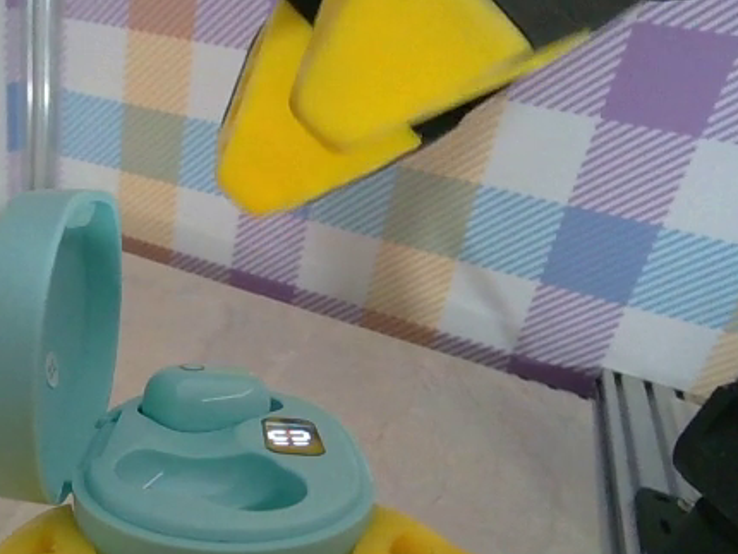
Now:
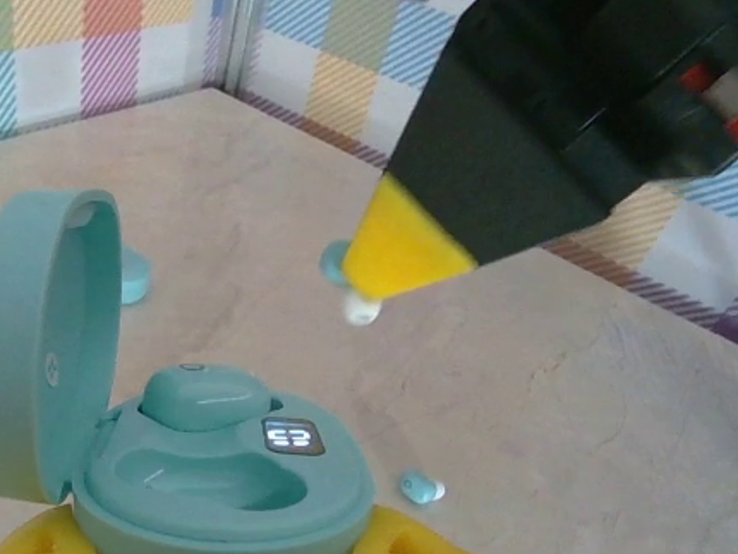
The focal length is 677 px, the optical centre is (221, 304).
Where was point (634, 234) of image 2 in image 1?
[428, 296]
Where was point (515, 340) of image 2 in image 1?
[340, 419]
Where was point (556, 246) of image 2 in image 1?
[366, 318]
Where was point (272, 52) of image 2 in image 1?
[74, 176]
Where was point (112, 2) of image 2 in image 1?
out of view
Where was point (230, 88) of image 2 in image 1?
hidden
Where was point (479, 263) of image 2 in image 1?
moved
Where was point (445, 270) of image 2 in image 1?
moved
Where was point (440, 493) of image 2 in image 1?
out of view
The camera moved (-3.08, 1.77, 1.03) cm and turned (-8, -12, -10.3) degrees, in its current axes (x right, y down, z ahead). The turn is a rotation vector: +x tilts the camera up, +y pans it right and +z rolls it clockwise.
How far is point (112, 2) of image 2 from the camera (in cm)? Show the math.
Match in image 1: out of view, so can't triangulate
Depth: about 72.6 cm
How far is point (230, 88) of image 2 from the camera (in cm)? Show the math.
Match in image 1: hidden, so can't triangulate
Depth: about 92.9 cm
